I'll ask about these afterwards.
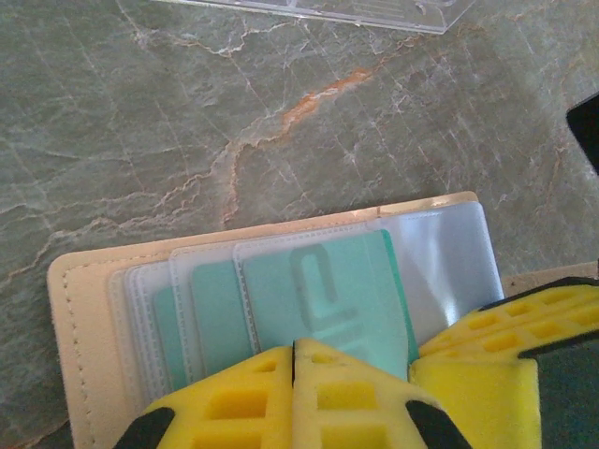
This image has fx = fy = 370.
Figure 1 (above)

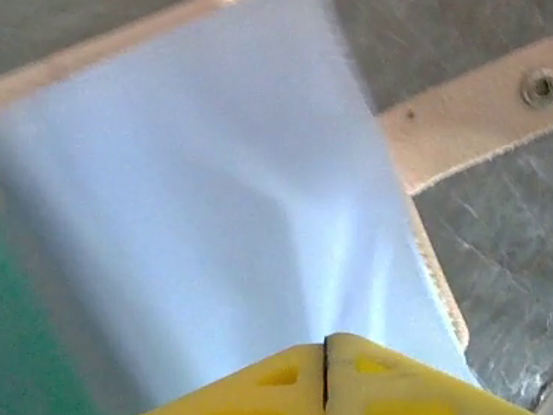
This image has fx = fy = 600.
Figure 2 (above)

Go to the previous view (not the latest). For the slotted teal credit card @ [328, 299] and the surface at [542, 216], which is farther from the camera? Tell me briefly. The surface at [542, 216] is the more distant one.
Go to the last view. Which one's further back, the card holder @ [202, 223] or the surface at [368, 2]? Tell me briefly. That would be the surface at [368, 2].
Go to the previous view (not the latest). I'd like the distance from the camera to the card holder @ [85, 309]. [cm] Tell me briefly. Approximately 8.5 centimeters.
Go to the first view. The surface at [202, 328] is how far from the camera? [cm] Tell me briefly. I'd estimate 9.2 centimeters.
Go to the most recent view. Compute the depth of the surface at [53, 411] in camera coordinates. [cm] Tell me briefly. The surface at [53, 411] sits about 9.6 centimeters away.
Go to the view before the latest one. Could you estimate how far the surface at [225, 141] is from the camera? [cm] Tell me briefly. Estimated at 11.4 centimeters.
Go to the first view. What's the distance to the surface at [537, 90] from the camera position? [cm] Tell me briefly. About 23.2 centimeters from the camera.
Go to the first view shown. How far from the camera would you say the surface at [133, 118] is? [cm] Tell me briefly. Somewhere near 10.0 centimeters.
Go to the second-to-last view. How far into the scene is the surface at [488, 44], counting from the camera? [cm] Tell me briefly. It's roughly 21.2 centimeters from the lens.
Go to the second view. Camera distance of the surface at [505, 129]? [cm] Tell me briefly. Around 16.9 centimeters.
